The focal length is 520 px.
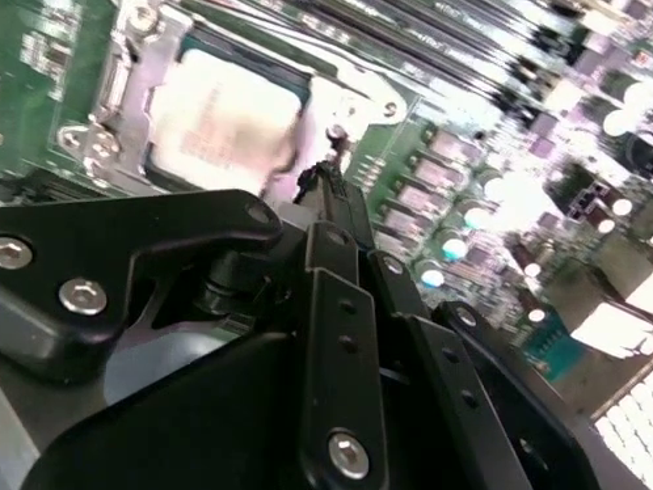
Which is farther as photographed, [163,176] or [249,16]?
[163,176]

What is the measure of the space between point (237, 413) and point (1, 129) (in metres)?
0.157

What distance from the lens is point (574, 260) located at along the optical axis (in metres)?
0.204

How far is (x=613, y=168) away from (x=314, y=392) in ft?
0.526

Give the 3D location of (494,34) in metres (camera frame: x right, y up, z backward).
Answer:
(0.051, 0.064, -0.159)

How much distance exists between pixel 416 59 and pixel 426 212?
55 millimetres

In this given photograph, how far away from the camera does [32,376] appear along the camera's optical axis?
6.9 centimetres

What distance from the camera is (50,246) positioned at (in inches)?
2.98

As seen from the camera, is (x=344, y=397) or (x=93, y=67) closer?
(x=344, y=397)

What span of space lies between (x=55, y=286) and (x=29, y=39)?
0.127 m

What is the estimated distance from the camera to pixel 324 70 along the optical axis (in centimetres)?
16.4

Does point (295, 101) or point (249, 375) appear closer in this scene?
point (249, 375)

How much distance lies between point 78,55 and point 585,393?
22.0 centimetres

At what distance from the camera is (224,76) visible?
0.159 metres

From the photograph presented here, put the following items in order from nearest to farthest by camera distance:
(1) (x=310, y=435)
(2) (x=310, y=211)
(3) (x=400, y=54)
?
(1) (x=310, y=435), (2) (x=310, y=211), (3) (x=400, y=54)

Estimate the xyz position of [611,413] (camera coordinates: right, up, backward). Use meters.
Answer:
(0.103, -0.061, -0.194)

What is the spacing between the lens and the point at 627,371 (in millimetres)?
193

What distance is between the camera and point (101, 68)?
0.163m

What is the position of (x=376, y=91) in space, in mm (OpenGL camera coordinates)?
(16, 50, -168)

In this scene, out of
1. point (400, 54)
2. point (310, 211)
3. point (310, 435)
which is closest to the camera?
point (310, 435)

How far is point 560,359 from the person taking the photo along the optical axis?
0.220m

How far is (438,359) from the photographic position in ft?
0.308

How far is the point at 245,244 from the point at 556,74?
10.8 cm
